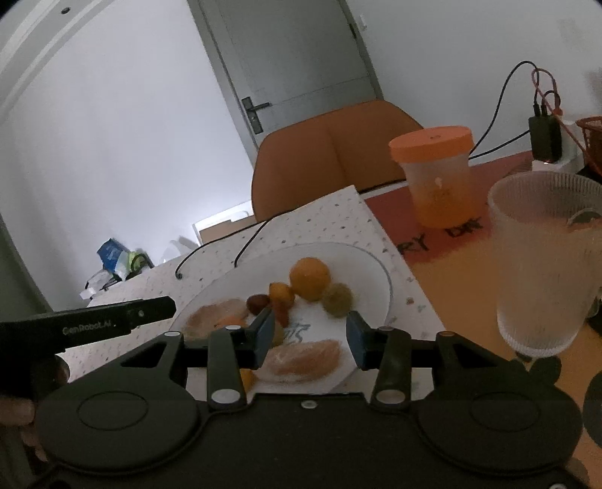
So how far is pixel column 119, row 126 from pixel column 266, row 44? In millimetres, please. 1084 millimetres
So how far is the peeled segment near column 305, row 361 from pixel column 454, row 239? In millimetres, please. 209 millimetres
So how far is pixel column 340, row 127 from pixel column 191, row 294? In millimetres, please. 545 millimetres
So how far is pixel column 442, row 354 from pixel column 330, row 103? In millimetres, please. 1654 millimetres
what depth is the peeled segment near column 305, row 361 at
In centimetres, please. 17.6 centimetres
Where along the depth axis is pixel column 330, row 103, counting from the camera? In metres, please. 1.472 metres
